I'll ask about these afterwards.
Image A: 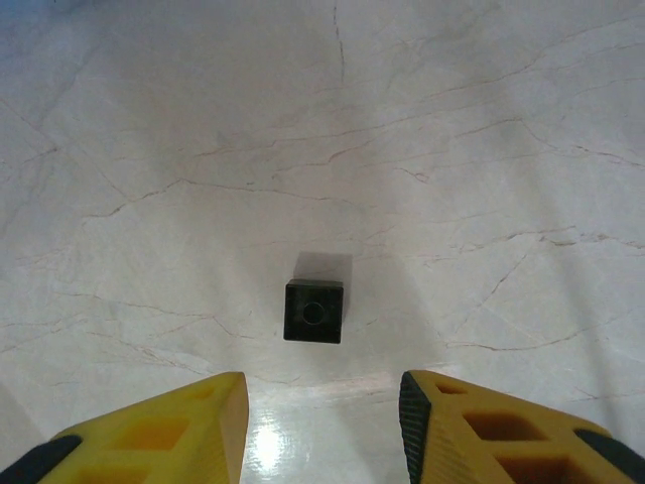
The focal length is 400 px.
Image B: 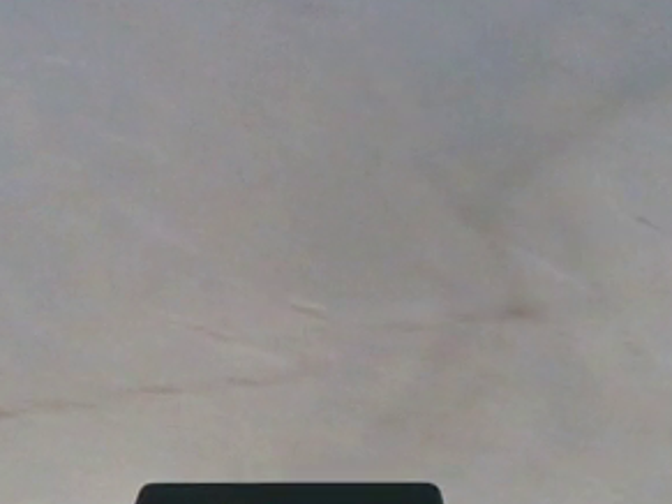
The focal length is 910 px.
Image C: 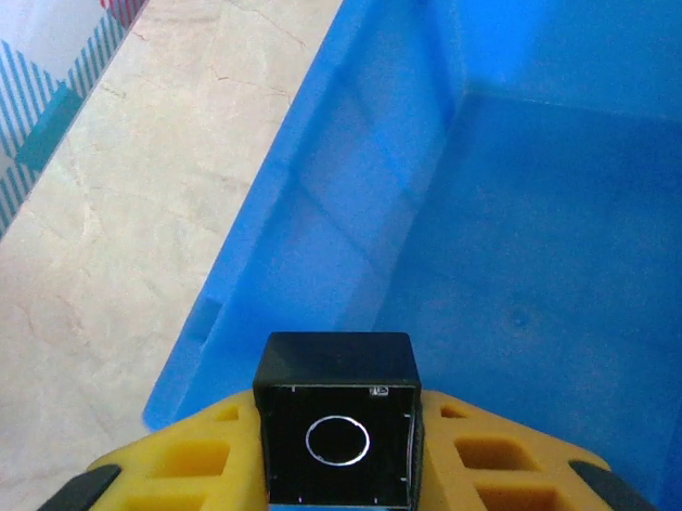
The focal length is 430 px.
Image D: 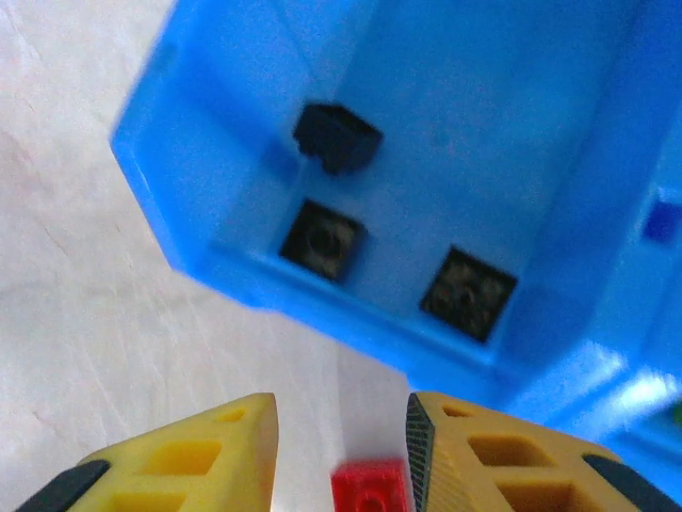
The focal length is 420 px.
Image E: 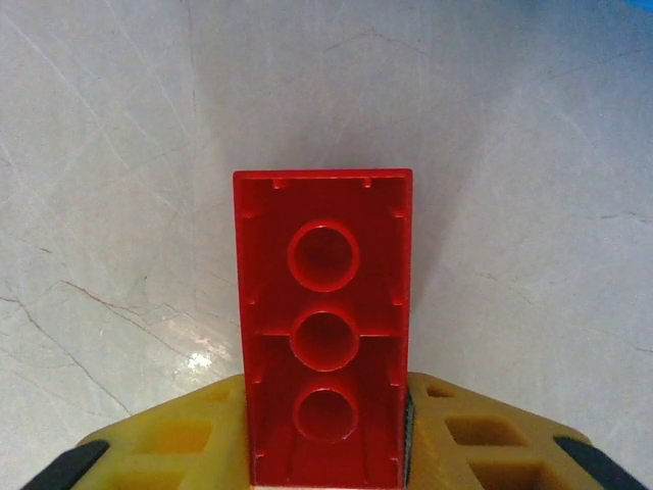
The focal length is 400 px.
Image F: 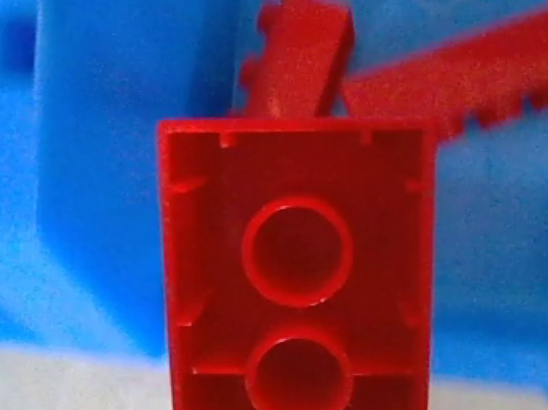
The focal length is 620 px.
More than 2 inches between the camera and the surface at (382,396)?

yes

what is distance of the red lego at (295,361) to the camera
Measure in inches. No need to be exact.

3

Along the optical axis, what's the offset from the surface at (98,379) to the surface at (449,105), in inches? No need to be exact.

-2

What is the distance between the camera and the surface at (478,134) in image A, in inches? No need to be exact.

9

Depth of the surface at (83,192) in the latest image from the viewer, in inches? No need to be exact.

4

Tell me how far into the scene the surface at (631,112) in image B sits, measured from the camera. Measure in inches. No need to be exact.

6

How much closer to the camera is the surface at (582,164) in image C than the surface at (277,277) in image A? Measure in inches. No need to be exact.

2

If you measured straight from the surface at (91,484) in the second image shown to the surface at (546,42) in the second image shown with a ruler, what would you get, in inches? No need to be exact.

4

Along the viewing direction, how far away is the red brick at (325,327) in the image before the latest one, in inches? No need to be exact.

3

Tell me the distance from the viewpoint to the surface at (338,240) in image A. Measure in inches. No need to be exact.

9

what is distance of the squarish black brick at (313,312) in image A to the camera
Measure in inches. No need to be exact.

9

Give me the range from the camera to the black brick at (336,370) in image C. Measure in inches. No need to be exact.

3

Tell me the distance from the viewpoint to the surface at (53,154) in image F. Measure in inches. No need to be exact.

4

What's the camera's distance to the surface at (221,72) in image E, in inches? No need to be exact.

4

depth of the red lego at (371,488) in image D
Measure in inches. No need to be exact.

7

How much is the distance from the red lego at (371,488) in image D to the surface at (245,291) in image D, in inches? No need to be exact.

4

